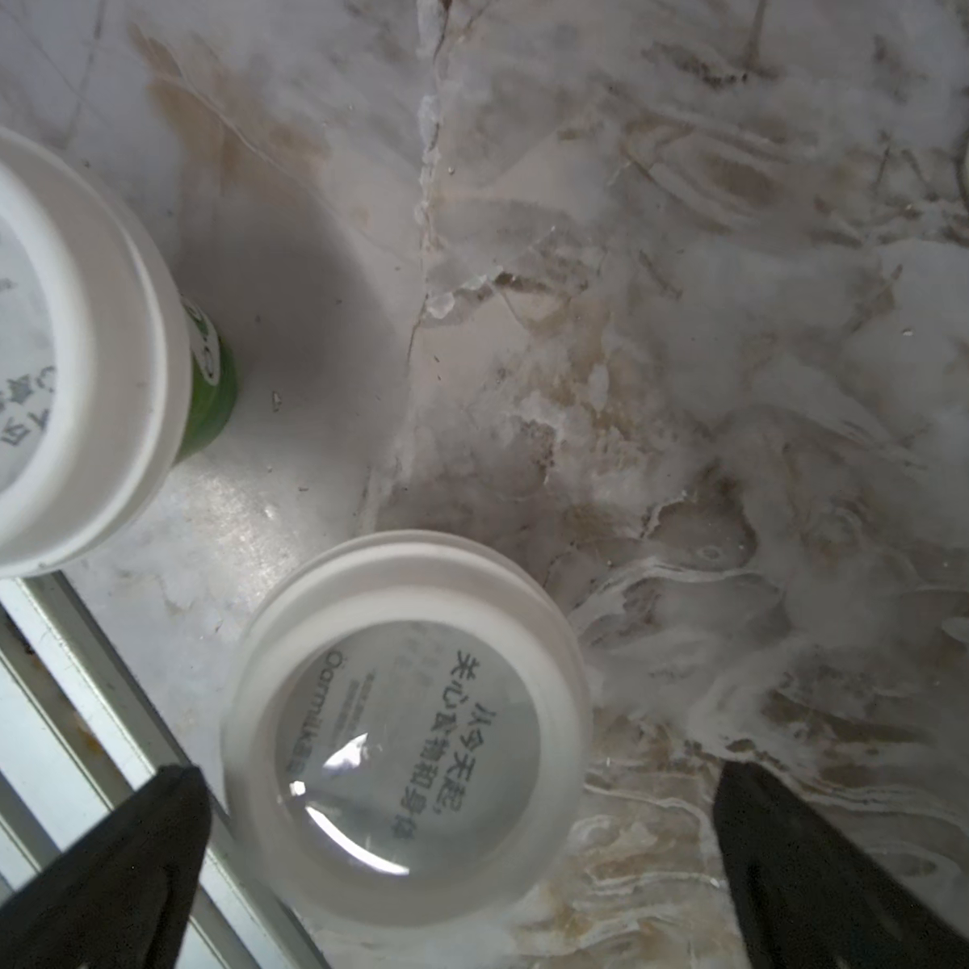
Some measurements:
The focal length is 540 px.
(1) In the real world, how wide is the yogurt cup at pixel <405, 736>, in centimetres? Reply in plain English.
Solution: I'd estimate 6.3 cm.
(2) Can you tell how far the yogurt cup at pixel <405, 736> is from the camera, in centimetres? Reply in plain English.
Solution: 10.8 cm from the camera.
